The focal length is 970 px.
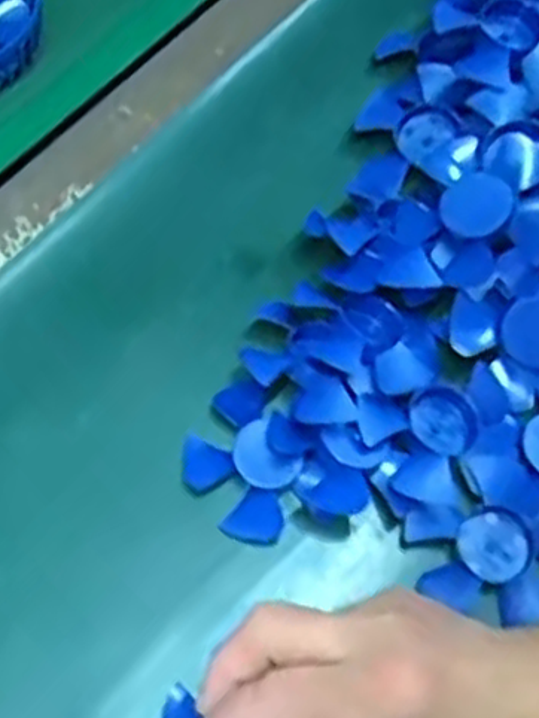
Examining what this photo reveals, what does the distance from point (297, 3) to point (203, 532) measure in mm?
295

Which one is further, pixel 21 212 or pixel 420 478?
pixel 21 212

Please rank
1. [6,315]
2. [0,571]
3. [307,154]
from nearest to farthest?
[0,571] → [6,315] → [307,154]

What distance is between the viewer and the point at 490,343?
0.453 metres

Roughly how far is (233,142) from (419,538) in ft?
0.747

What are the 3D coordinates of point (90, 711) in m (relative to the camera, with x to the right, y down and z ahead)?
(-0.073, 0.144, 0.390)

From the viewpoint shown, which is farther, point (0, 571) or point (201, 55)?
point (201, 55)

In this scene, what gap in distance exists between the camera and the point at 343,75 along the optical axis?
0.531 meters

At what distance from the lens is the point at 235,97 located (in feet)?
1.704

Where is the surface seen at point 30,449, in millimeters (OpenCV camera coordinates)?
(-108, 41, 433)

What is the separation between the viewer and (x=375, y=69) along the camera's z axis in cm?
53.6

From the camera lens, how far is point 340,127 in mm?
511

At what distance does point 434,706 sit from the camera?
0.332 m

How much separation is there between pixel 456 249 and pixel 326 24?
0.536 ft

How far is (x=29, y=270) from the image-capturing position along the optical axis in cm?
46.2

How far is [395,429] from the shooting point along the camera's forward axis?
0.422 metres

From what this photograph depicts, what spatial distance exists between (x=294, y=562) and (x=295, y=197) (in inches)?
7.39

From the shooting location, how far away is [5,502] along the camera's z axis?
16.60 inches

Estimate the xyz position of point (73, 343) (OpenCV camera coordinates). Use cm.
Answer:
(-9.3, -0.7, 45.7)

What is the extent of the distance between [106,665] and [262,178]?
25.5 centimetres

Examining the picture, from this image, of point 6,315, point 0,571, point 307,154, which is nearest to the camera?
point 0,571

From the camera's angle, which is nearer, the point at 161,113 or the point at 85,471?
the point at 85,471

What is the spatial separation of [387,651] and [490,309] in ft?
0.591
